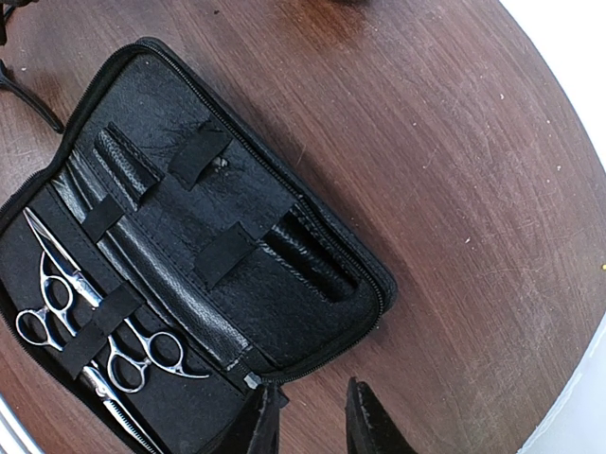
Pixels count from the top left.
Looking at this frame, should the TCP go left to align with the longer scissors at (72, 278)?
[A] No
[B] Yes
[B]
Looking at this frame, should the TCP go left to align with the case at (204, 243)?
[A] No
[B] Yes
[B]
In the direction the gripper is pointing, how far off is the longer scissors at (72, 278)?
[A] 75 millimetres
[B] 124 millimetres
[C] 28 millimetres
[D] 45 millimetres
[A]
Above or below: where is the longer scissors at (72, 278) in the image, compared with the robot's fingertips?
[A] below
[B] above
[B]
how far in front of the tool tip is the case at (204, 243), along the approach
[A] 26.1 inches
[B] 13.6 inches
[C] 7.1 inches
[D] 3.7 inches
[D]
